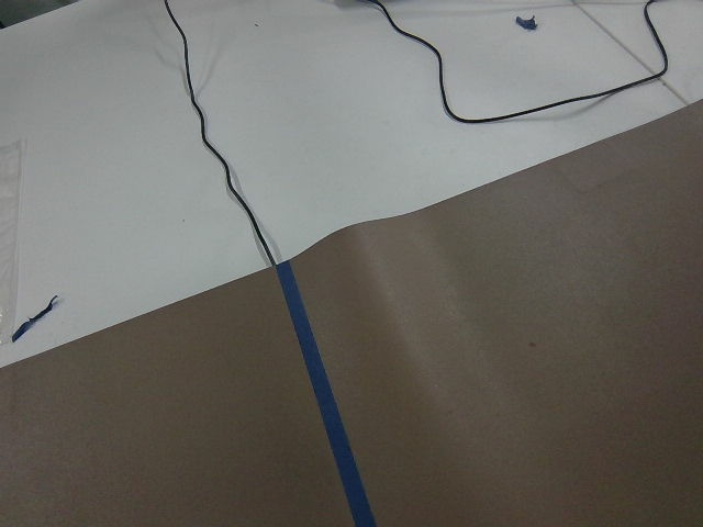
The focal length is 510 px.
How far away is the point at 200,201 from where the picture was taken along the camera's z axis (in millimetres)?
535

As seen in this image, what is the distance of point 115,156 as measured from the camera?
59.4 centimetres

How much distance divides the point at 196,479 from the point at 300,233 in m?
0.260

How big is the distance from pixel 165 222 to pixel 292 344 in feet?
0.919

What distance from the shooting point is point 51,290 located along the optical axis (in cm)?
50.5

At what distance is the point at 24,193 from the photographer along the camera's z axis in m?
0.585

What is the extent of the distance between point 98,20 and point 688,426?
870mm

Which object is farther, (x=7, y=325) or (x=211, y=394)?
(x=7, y=325)

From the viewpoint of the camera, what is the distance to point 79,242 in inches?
20.97

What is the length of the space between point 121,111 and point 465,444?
0.581m

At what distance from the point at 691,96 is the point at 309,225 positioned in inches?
15.62

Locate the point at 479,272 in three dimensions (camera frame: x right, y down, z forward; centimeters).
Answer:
(8.0, 0.4, 31.9)

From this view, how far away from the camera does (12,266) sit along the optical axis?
53.1cm

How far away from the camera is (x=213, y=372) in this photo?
31.4 cm

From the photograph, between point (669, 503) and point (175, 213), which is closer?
point (669, 503)

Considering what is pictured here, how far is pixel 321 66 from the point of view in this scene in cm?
61.7

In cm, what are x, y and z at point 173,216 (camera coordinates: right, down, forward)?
(-18.5, -5.1, 53.0)

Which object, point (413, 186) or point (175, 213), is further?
point (175, 213)

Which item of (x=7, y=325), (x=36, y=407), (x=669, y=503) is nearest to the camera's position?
(x=669, y=503)

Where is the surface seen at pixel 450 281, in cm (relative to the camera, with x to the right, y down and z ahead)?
(6.2, 0.9, 31.9)

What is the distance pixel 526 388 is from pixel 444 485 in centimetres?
6.9

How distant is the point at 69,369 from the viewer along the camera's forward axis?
333 millimetres

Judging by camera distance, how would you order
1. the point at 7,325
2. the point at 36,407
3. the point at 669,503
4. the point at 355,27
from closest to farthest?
the point at 669,503 → the point at 36,407 → the point at 7,325 → the point at 355,27
